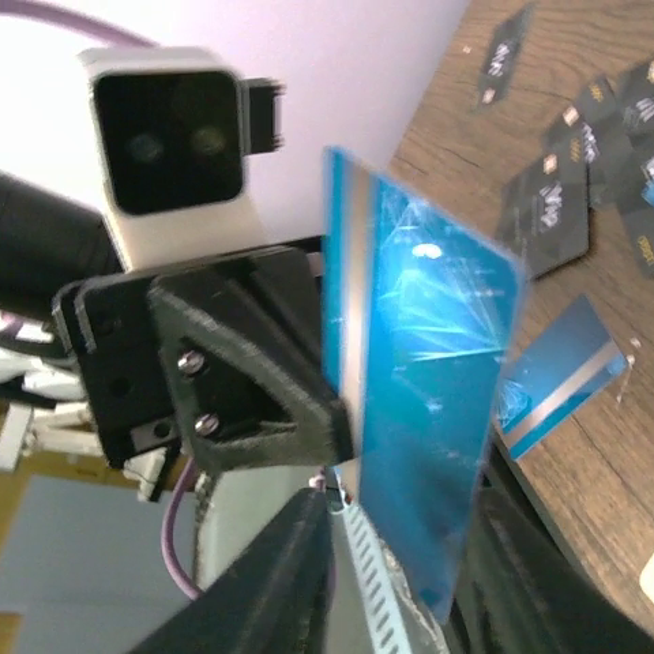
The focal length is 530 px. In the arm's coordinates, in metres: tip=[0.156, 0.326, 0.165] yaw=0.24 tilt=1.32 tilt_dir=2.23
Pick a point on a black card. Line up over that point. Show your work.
Black card: pixel (544, 221)
Going straight down, the gripper lands at: (436, 526)
Offset right in the image ≈ -0.058 m, ignoring height (the point only appears right of the landing spot because of the viewpoint)
Offset up in the image ≈ 0.219 m
Image right, in the arm's axes = (cos(yaw), sin(yaw)) = (cos(0.24), sin(0.24)) = (0.971, 0.238)
Image up, in the arm's axes = (-sin(yaw), cos(yaw)) = (-0.238, 0.971)
Move = offset right × image right + offset up × image up = -0.058 × (0.971, 0.238) + 0.219 × (-0.238, 0.971) = (-0.108, 0.199) m
Target = tip + move = (0.156, 0.326) + (-0.108, 0.199) = (0.048, 0.525) m
Distance to move = √((-0.108)² + 0.199²) = 0.226 m
Lined up before the move (within 0.02 m)? 0.226 ≥ 0.02, so no
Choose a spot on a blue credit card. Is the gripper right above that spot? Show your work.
Blue credit card: pixel (423, 296)
Going straight down, the gripper lands at: (436, 526)
Offset right in the image ≈ 0.028 m, ignoring height (the point only appears left of the landing spot because of the viewpoint)
Offset up in the image ≈ 0.026 m
Image right, in the arm's axes = (cos(yaw), sin(yaw)) = (cos(0.24), sin(0.24)) = (0.971, 0.238)
Image up, in the arm's axes = (-sin(yaw), cos(yaw)) = (-0.238, 0.971)
Move = offset right × image right + offset up × image up = 0.028 × (0.971, 0.238) + 0.026 × (-0.238, 0.971) = (0.021, 0.032) m
Target = tip + move = (0.156, 0.326) + (0.021, 0.032) = (0.177, 0.358) m
Distance to move = √(0.021² + 0.032²) = 0.038 m
Lined up (within 0.02 m)? 0.038 ≥ 0.02, so no
